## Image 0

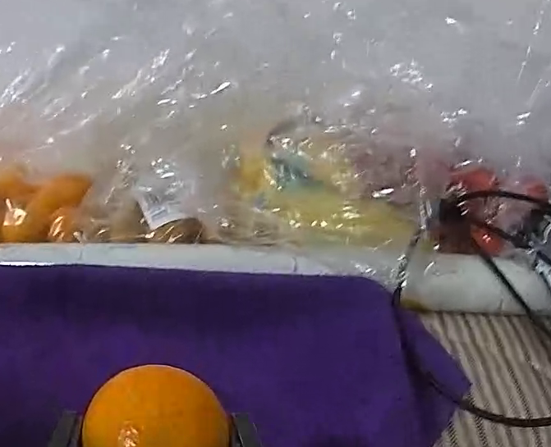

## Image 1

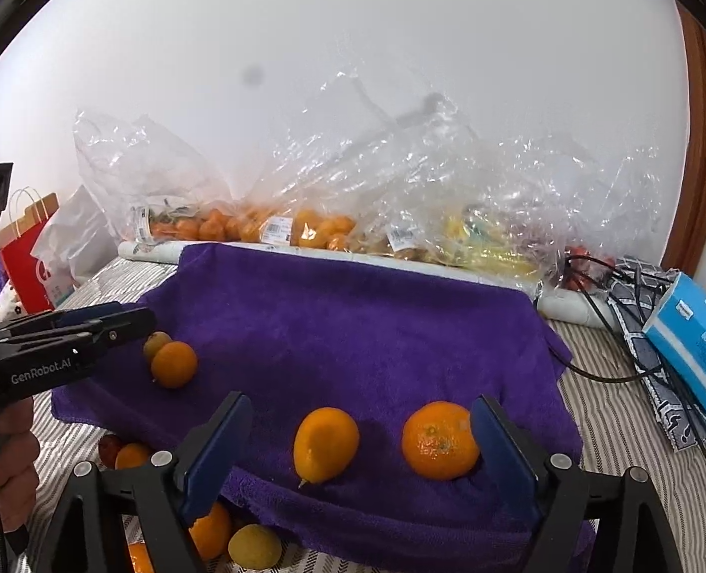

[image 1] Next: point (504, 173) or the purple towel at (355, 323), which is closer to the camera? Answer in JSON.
{"value": "purple towel at (355, 323)"}
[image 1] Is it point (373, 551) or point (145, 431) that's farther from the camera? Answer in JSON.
{"value": "point (145, 431)"}
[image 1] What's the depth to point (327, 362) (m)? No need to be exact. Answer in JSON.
{"value_m": 0.22}
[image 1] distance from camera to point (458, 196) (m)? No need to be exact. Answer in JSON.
{"value_m": 0.32}
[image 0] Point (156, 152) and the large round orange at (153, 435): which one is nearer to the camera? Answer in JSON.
{"value": "large round orange at (153, 435)"}
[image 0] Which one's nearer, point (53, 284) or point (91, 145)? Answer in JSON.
{"value": "point (53, 284)"}
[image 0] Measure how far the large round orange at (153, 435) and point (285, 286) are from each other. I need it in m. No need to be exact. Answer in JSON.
{"value_m": 0.16}
